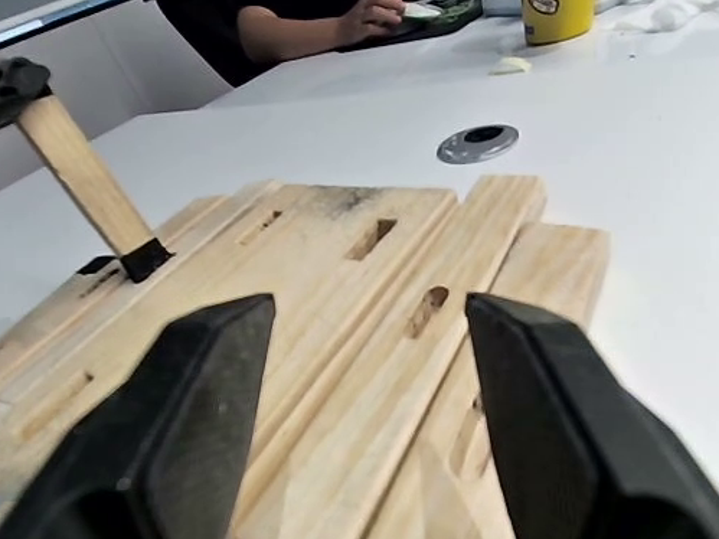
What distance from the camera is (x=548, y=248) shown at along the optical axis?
0.615 ft

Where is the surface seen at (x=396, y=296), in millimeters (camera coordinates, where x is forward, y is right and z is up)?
(185, 16, -11)

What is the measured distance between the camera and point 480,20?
0.665 m

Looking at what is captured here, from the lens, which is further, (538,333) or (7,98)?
(7,98)

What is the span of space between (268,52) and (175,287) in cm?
79.9

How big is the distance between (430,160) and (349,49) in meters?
0.542

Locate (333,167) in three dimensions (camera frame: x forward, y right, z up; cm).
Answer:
(37.6, -2.2, 8.6)

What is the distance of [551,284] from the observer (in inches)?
6.75

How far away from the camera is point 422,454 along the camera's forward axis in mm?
126

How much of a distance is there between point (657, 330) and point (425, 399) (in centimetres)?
9.4

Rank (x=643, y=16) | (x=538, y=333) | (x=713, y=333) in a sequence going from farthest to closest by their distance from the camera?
1. (x=643, y=16)
2. (x=713, y=333)
3. (x=538, y=333)

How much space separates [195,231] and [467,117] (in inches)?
9.53

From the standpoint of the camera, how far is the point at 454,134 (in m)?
0.353

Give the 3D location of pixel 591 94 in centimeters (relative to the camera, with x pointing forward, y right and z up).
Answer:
(34.6, 17.8, 13.4)

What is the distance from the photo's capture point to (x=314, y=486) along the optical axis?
0.406 ft

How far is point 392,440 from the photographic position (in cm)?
12.9

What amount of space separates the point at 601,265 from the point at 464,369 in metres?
0.074

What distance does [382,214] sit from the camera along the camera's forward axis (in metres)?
0.237

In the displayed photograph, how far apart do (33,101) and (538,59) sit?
0.425 metres

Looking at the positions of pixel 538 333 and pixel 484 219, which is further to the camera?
pixel 484 219

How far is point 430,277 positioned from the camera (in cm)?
18.8

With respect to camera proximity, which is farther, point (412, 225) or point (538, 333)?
point (412, 225)

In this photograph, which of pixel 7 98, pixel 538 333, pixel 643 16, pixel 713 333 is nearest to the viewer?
pixel 538 333
